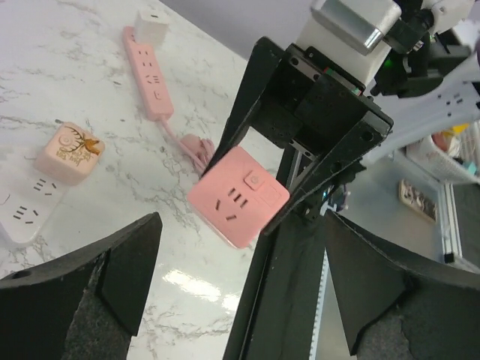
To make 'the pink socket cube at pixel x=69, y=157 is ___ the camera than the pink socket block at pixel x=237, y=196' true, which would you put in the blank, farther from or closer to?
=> Farther from.
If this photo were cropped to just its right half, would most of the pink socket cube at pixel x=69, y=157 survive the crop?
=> No.
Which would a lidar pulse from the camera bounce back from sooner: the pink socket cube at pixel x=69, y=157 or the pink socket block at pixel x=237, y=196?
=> The pink socket block.
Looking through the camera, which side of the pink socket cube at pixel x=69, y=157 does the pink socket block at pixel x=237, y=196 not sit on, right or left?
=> Left.
